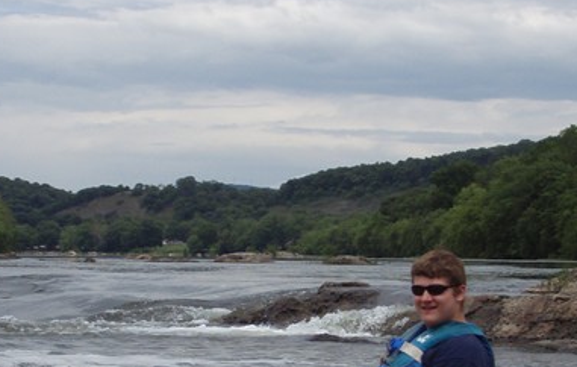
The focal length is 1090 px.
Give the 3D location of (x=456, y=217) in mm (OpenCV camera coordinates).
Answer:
(12213, 2516, 80351)

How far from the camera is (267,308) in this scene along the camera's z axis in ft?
55.8

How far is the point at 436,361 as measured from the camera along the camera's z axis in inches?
218

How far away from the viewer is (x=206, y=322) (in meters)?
17.0

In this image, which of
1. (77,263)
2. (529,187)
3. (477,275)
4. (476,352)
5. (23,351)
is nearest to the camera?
(476,352)

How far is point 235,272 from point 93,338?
20395mm

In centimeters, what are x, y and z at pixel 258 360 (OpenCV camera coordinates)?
(-32, 190, 1166)

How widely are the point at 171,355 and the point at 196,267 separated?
29550mm

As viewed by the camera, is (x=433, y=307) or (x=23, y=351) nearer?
(x=433, y=307)

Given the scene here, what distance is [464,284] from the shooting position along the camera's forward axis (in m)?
5.88

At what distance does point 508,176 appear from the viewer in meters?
76.4

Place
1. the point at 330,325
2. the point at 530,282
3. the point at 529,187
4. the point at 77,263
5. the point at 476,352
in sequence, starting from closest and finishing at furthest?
the point at 476,352, the point at 330,325, the point at 530,282, the point at 77,263, the point at 529,187

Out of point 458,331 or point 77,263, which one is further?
point 77,263

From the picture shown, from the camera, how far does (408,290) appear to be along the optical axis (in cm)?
1801

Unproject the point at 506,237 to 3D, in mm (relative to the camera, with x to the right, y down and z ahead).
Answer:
(14506, 3617, 73615)

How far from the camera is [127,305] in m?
18.3

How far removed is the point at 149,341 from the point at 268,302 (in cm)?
378

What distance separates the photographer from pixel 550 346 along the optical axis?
42.4ft

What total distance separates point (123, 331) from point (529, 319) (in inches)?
220

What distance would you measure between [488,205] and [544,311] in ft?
204

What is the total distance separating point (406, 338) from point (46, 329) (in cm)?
1039

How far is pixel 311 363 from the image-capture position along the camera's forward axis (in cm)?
1148

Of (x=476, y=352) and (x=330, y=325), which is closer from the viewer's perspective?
(x=476, y=352)
